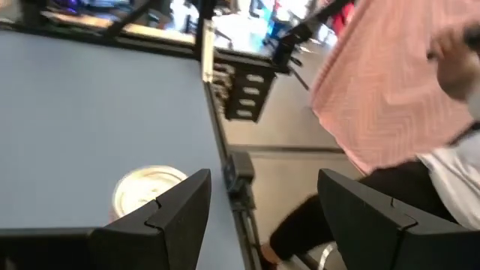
the can at pixel (151, 180) vertical misalignment, end effector frame = 4.0 cm down
axial distance tip to the can at pixel (151, 180) = 7.0 cm
the can at pixel (151, 180) offset from gripper (L/R) = 8.1 cm to the left
